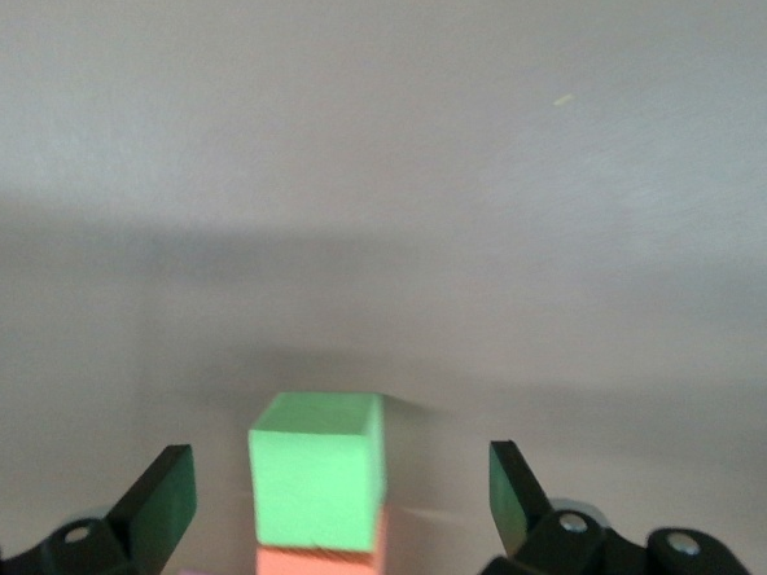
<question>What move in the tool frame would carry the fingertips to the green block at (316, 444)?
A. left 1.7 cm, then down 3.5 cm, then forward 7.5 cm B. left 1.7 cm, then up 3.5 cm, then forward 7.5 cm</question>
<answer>A</answer>
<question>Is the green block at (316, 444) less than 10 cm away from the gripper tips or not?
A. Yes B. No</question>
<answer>A</answer>
